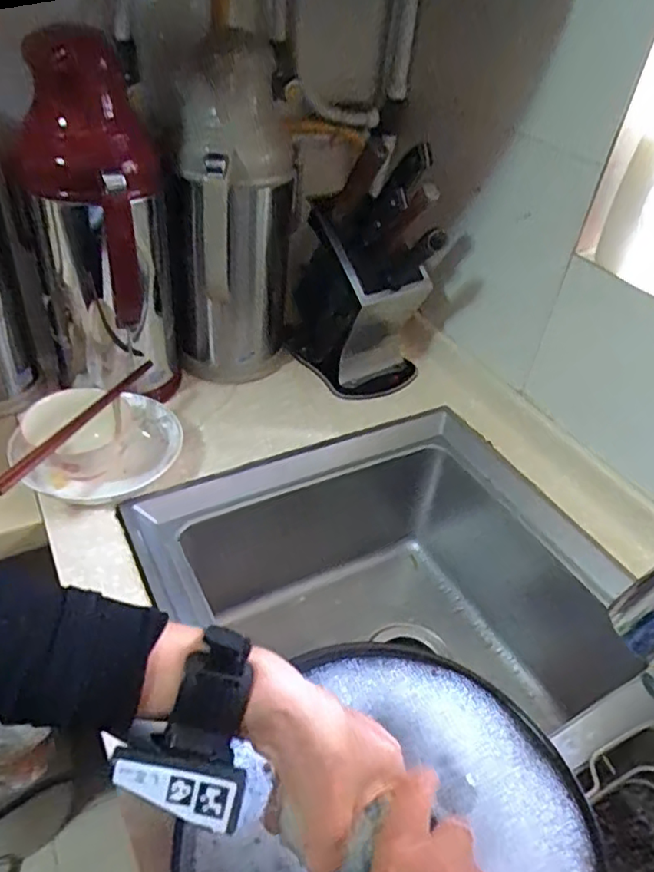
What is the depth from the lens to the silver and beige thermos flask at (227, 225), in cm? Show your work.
Opposite edges: (243, 30), (222, 384)
Real size parallel to the image plane ≈ 46.1 cm
Size in the image = √((243 - 222)² + (384 - 30)²) = 355 px
Focal length ≈ 610 px
Depth = focal length × real size / size in the image = 610 × 46.1 / 355 = 79.2 cm
